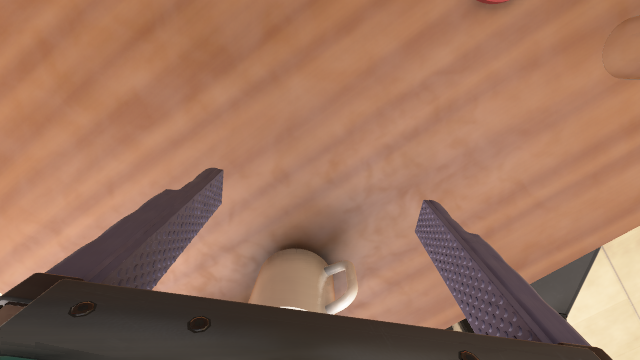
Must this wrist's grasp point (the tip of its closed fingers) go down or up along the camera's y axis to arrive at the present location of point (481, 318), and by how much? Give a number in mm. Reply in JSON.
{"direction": "down", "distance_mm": 41}

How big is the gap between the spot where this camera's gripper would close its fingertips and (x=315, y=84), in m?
0.171

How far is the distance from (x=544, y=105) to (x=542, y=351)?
344 millimetres

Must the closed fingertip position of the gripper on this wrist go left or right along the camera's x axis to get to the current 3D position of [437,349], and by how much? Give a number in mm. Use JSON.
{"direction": "right", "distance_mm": 25}

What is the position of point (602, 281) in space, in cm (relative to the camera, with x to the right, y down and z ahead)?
(123.6, 44.4, 139.2)

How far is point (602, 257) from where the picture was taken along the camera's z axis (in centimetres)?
135.5

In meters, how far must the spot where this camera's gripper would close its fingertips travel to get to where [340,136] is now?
0.158

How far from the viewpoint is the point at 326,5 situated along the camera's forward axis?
0.311 meters

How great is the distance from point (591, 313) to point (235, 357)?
1.950 metres

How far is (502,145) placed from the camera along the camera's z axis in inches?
13.86

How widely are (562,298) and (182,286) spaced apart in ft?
4.125

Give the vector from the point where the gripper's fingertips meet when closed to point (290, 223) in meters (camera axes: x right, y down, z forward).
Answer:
(-0.037, 0.039, 0.177)

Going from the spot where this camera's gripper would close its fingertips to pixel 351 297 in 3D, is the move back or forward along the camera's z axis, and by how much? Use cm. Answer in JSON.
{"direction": "forward", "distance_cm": 9.9}

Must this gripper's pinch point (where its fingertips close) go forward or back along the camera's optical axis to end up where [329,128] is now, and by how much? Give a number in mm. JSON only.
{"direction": "forward", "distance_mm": 141}

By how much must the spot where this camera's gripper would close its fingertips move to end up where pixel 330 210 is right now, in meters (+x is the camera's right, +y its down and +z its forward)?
(0.011, 0.022, 0.171)

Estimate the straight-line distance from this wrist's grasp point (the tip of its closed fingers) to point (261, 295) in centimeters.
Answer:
16.0

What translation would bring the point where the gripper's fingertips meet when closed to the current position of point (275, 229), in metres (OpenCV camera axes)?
(-0.055, 0.046, 0.179)

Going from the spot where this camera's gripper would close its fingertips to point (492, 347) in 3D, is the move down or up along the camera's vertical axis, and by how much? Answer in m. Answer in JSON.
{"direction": "down", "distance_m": 0.025}

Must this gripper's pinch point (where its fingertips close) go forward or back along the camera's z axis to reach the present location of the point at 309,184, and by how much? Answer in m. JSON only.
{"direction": "forward", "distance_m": 0.161}

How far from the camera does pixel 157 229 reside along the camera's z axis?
0.121 meters
